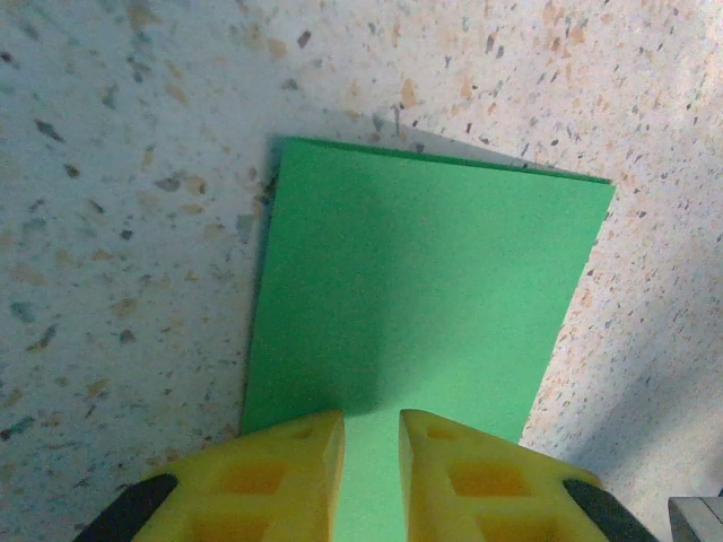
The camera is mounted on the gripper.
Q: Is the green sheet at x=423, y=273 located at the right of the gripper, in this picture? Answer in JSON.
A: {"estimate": true}
